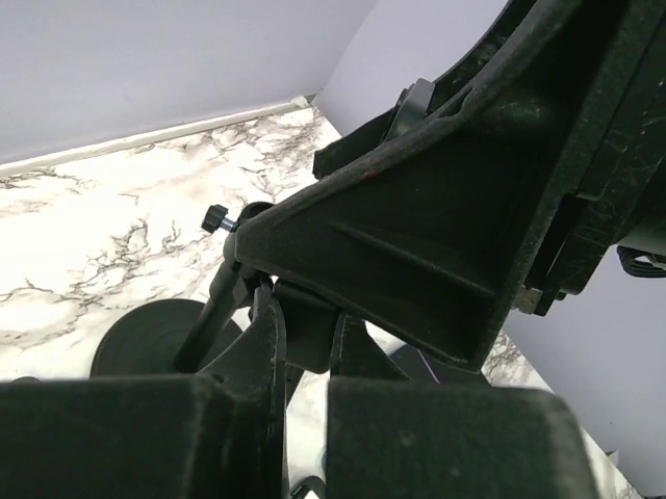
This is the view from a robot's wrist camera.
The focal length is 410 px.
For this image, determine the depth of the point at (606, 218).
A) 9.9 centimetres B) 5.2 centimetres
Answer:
A
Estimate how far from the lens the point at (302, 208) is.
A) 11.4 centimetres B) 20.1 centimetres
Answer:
A
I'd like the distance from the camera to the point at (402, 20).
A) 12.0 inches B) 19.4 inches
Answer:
B
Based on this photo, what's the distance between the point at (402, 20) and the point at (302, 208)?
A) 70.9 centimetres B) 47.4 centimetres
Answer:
B
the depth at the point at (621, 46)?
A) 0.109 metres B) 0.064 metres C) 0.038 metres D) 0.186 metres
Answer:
B
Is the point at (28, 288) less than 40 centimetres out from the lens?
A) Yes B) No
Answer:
A
